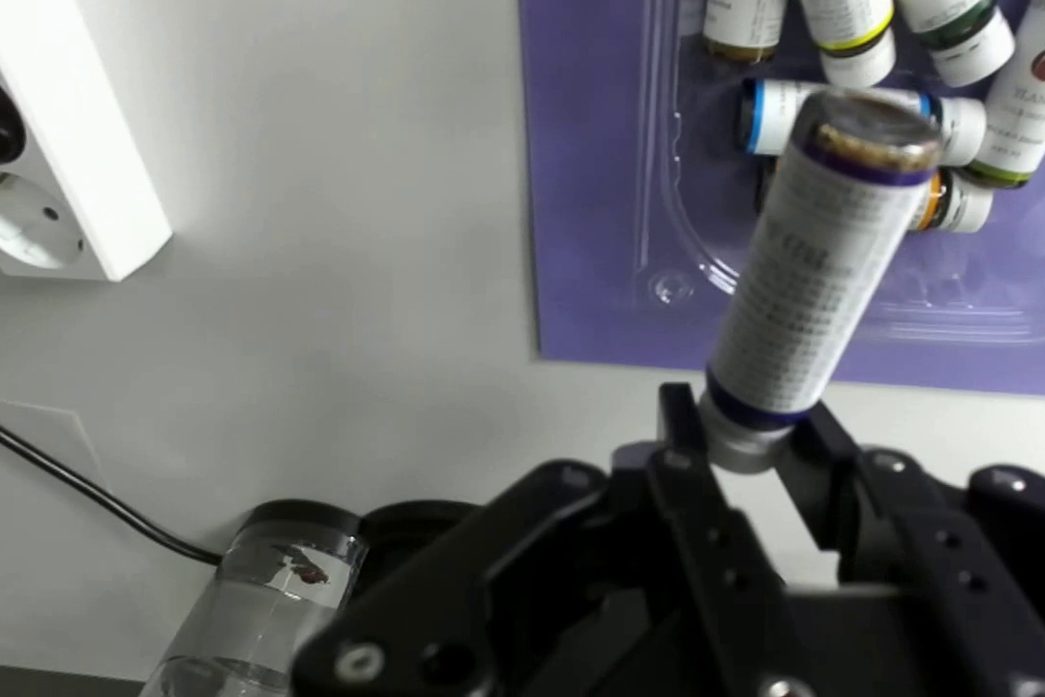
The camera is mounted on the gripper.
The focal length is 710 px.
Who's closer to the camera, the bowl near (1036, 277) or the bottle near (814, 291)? I'd say the bottle.
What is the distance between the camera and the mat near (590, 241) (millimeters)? Close to 293 mm.
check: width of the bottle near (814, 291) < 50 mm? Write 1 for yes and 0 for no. 1
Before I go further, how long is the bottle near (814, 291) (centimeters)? I make the bottle near (814, 291) about 8.1 cm.
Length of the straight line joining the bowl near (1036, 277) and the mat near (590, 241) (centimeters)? Best guess: 17.9 cm.
